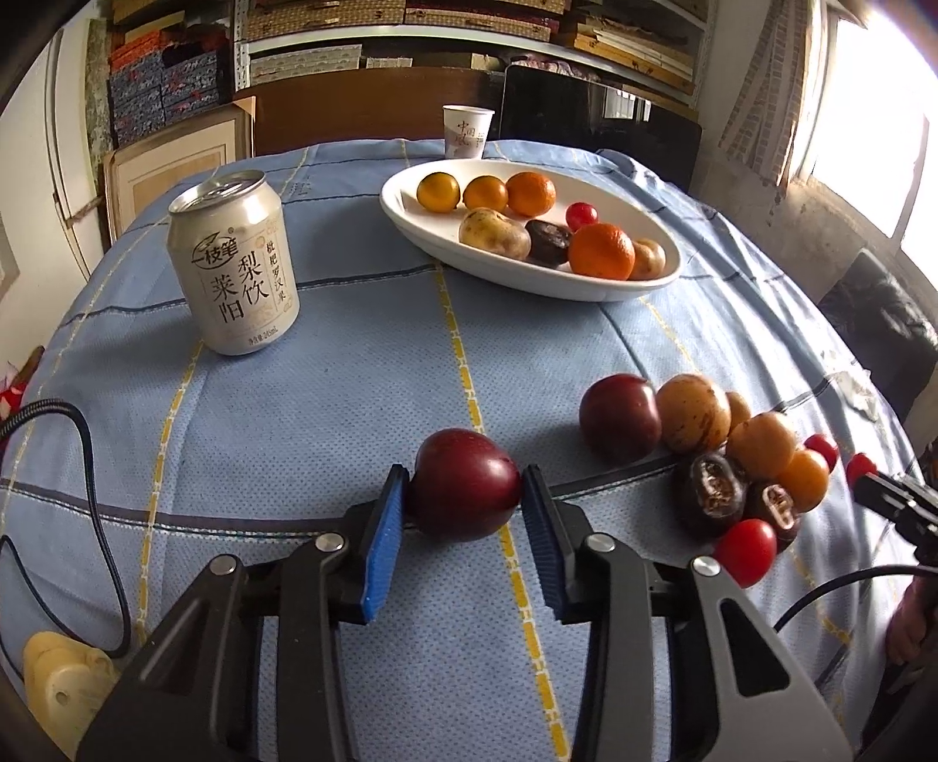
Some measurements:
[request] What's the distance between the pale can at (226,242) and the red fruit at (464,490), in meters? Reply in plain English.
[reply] The actual distance between the pale can at (226,242) and the red fruit at (464,490) is close to 0.14 m.
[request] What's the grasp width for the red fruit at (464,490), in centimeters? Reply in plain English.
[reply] The real-world width of the red fruit at (464,490) is close to 4 cm.
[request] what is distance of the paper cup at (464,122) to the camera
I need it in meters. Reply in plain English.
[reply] The distance between the lens and the paper cup at (464,122) is 0.40 m.
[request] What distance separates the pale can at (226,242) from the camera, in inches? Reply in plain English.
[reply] The camera sees the pale can at (226,242) at a depth of 5 in.
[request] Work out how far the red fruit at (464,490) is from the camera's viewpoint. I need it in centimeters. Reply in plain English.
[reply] The camera sees the red fruit at (464,490) at a depth of 11 cm.
